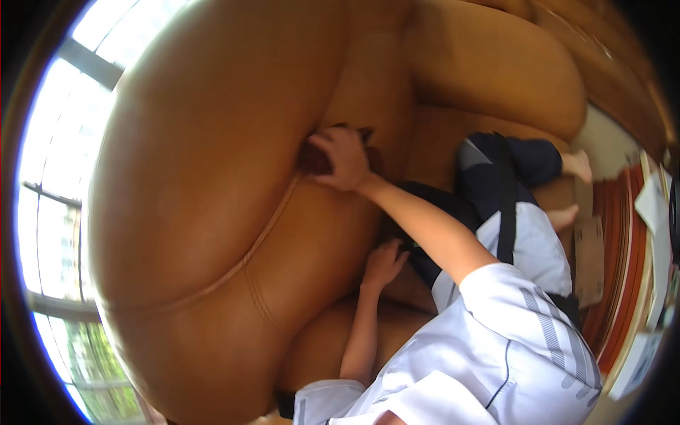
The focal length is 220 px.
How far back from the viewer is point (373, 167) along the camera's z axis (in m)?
0.420

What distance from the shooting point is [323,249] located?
378mm

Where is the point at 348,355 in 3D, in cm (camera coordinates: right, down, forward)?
(-0.9, 24.0, 31.9)

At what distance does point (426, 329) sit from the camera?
0.817 feet

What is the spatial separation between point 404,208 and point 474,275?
13.6 centimetres

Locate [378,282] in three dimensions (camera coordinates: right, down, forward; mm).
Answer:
(45, 124, 387)

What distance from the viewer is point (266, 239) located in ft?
1.047

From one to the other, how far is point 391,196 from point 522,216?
0.779 ft

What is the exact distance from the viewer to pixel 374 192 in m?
0.339

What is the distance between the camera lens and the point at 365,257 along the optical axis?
1.453 feet

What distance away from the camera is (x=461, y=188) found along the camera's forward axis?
43.2 centimetres

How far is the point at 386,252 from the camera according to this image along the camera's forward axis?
425 millimetres

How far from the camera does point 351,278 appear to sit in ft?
1.391

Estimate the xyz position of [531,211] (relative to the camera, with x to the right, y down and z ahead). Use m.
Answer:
(0.314, -0.007, 0.293)
